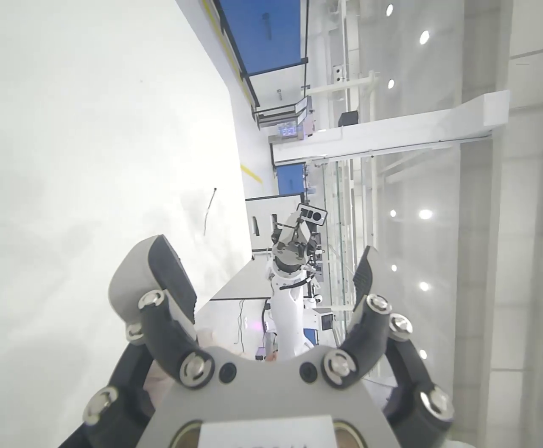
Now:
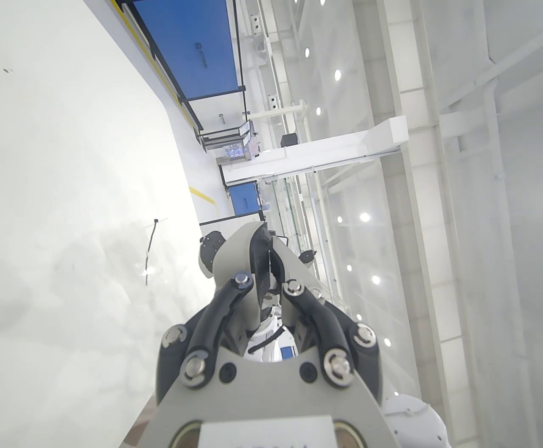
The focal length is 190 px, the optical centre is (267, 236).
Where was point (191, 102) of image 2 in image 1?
[251, 78]
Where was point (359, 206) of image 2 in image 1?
[420, 201]
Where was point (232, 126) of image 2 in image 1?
[289, 102]
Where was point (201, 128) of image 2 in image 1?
[257, 104]
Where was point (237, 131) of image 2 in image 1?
[293, 108]
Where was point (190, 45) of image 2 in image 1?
[257, 16]
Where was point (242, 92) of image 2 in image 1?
[303, 65]
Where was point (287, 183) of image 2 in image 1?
[339, 167]
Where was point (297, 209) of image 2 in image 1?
[345, 196]
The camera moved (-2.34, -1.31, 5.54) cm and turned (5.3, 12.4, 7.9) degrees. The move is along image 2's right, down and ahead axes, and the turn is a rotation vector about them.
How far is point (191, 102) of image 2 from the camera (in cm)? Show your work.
Same point in image 1: (251, 78)
Lens distortion: small
With the camera's turn undone = (251, 78) rotated by (-5.3, -12.4, -7.9) degrees = (190, 105)
Shift in y = 105 - 102 = 3 px, too small to triangulate
Estimated depth ≈ 266.9 cm
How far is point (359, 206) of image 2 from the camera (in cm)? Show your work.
Same point in image 1: (420, 201)
Lens distortion: small
With the camera's turn undone = (420, 201) rotated by (-5.3, -12.4, -7.9) degrees = (356, 207)
Shift in x = 356 - 359 = -3 px, too small to triangulate
Estimated depth ≈ 421.5 cm
